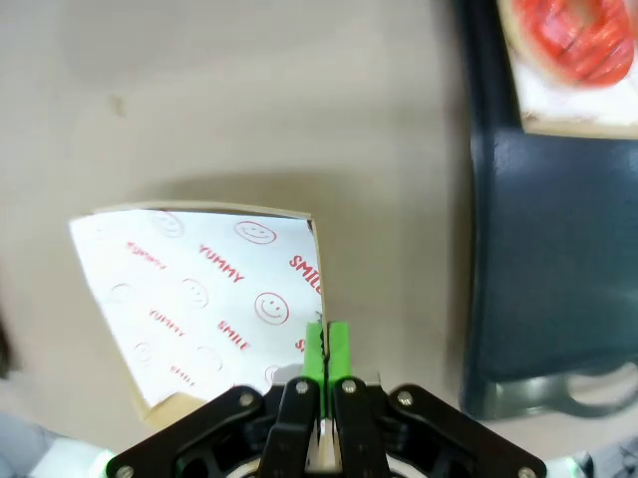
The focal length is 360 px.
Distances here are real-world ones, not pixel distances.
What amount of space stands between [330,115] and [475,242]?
0.117 metres

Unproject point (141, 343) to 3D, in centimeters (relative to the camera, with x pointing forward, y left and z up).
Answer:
(17.9, 9.9, -5.3)

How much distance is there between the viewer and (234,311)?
162 millimetres

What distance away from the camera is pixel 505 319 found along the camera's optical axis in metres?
0.223

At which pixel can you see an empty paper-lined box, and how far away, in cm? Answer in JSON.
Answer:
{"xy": [198, 300], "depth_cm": 16.3}

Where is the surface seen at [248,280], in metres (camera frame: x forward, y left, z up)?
(0.154, 0.031, -0.014)

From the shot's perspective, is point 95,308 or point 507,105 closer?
point 507,105

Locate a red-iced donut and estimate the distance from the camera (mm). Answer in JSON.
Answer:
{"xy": [572, 36], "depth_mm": 135}

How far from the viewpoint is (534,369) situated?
23.4 cm

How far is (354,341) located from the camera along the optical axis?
0.815 ft

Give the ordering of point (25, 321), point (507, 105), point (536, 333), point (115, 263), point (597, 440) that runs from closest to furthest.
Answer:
point (115, 263), point (507, 105), point (536, 333), point (597, 440), point (25, 321)

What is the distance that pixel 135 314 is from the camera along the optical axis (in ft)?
0.565

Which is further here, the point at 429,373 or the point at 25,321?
the point at 25,321

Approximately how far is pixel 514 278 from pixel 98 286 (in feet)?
0.828

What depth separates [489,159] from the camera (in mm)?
195

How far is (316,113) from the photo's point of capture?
0.205m

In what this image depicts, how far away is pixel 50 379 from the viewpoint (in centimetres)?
31.5

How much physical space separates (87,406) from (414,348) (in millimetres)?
352

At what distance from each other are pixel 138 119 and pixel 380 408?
0.231 meters
